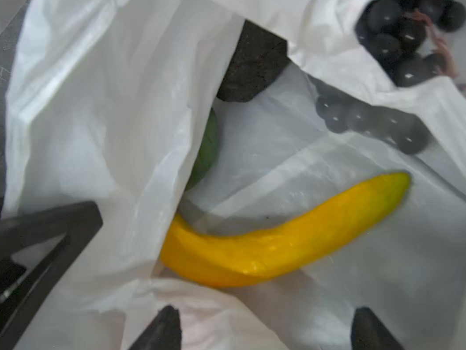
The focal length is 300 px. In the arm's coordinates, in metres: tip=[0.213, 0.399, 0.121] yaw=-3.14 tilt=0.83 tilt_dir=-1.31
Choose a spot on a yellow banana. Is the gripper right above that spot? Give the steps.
Yellow banana: pixel (245, 259)
Where the gripper would land: (310, 286)
Offset right in the image ≈ -0.035 m
Offset up in the image ≈ 0.016 m
Image right, in the arm's axes = (cos(yaw), sin(yaw)) = (cos(-3.14), sin(-3.14)) = (-1.000, -0.002)
Image up, in the arm's axes = (-sin(yaw), cos(yaw)) = (0.002, -1.000)
Move = offset right * image right + offset up * image up = -0.035 * (-1.000, -0.002) + 0.016 * (0.002, -1.000) = (0.035, -0.016) m
Target = tip + move = (0.213, 0.399) + (0.035, -0.016) = (0.248, 0.383) m
Length of the move = sqrt(0.035^2 + (-0.016)^2) = 0.038 m
Lined up (within 0.02 m)? 0.038 >= 0.02, so no
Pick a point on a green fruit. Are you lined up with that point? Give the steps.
Green fruit: pixel (212, 145)
Where the gripper would land: (310, 286)
Offset right in the image ≈ -0.066 m
Offset up in the image ≈ 0.091 m
Image right, in the arm's axes = (cos(yaw), sin(yaw)) = (cos(-3.14), sin(-3.14)) = (-1.000, -0.002)
Image up, in the arm's axes = (-sin(yaw), cos(yaw)) = (0.002, -1.000)
Move = offset right * image right + offset up * image up = -0.066 * (-1.000, -0.002) + 0.091 * (0.002, -1.000) = (0.066, -0.091) m
Target = tip + move = (0.213, 0.399) + (0.066, -0.091) = (0.279, 0.308) m
Length of the move = sqrt(0.066^2 + (-0.091)^2) = 0.112 m
Lined up (within 0.02 m)? 0.112 >= 0.02, so no
